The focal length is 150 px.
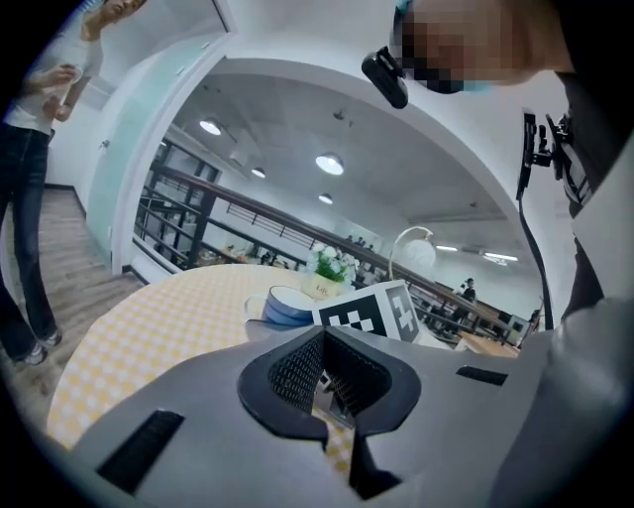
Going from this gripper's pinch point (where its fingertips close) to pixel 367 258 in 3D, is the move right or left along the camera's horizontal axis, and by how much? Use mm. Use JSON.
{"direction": "right", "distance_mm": 273}

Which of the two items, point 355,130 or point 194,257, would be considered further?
point 355,130

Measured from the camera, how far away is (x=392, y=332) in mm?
92

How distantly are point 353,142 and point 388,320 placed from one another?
12.011ft

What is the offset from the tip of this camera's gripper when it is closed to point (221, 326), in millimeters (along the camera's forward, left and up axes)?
(89, 165, -64)

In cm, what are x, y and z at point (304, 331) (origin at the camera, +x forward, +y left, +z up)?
(9.4, 1.1, -5.3)

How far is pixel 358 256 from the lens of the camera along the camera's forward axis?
894 mm

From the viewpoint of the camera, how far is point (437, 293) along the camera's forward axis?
0.933m

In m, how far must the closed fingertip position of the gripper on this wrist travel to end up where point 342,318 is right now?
0.009

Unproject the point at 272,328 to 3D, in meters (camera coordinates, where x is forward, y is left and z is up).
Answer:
(0.158, 0.055, -0.087)

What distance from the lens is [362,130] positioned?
2330 millimetres

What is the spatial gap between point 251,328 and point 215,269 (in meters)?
0.267

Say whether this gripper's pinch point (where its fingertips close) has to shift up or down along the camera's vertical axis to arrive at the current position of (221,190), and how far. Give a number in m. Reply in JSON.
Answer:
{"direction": "up", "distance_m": 0.453}

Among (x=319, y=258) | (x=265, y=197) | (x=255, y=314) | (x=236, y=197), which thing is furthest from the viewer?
(x=265, y=197)

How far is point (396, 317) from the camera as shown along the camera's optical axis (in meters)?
0.099

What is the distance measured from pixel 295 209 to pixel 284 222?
16.628 feet

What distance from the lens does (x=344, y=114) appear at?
6.614 feet

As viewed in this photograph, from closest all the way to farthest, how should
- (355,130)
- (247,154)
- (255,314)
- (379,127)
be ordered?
(255,314) < (379,127) < (355,130) < (247,154)

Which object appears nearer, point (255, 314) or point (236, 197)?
point (255, 314)

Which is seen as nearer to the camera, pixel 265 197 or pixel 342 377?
pixel 342 377

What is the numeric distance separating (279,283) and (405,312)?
40.5cm

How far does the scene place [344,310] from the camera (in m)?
0.113

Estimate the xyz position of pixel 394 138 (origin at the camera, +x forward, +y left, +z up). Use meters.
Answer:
(2.192, -1.357, 2.107)

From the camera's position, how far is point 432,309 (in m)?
3.076

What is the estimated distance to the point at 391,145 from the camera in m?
2.390

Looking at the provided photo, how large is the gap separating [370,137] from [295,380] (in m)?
3.455

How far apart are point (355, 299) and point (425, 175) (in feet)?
12.673
